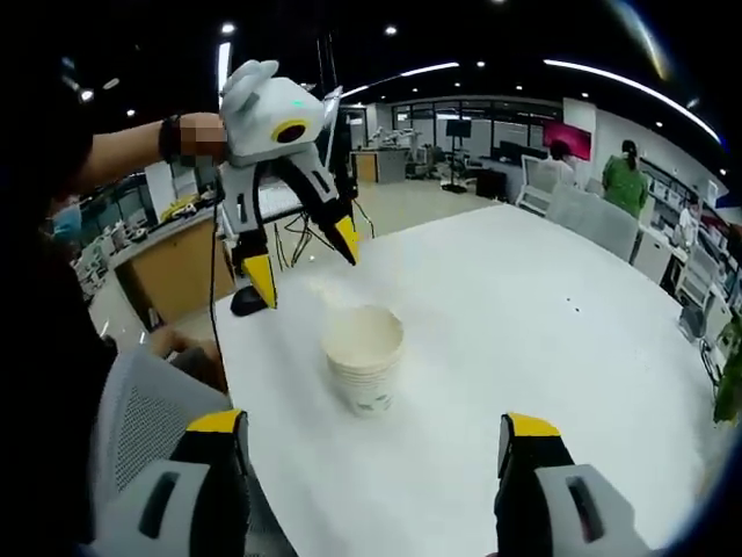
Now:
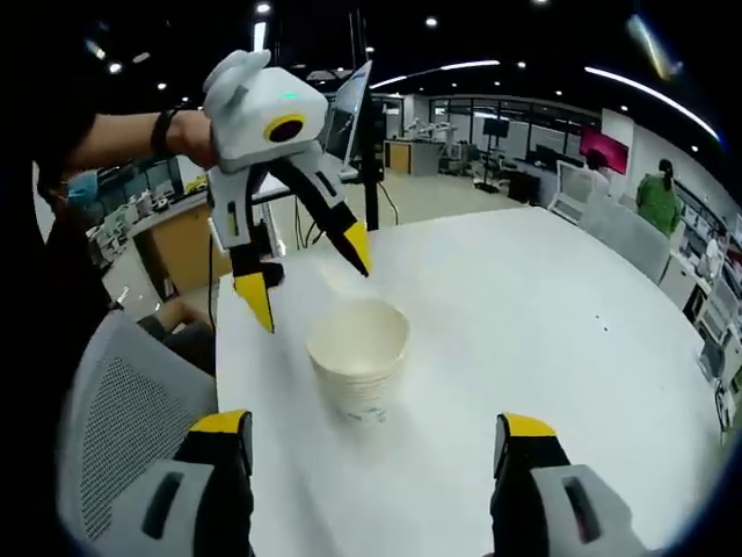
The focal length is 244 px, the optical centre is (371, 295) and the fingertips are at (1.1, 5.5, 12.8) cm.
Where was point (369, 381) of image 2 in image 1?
[371, 373]
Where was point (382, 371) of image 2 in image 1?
[381, 364]
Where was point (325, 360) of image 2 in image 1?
[337, 357]
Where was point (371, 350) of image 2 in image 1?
[375, 346]
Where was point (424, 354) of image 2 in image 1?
[418, 352]
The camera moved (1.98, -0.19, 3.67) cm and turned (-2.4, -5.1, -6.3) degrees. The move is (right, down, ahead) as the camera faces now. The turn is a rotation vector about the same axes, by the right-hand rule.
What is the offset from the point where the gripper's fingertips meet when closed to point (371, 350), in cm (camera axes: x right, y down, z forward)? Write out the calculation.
In image 1: (375, 346)
Lens distortion: small
Without the rotation = (375, 346) rotated by (2.4, 5.1, 6.3) degrees = (392, 337)
Disparity in x = 392 - 371 = 21 px
Pixels from centre = 392 - 371 = 21 px
Depth = (focal length * move right - pixels from centre * move ahead) / disparity = (244 * 1.98 - 21 * 3.67) / 21 = (483.12 - 77.07) / 21 = 406.05 / 21 = 19.3 cm
Right of the camera = (x - centre x) * depth / focal length = (371 - 371) * 19.3 / 244 = 0.0 cm
Down from the camera = (y - centre y) * depth / focal length = (350 - 295) * 19.3 / 244 = 4.4 cm
Offset = (right, down, depth) - fingertips = (0.0, 4.4, 19.3) - (1.1, 5.5, 12.8) = (-1.1, -1.1, 6.5) cm
Between the fingers? no
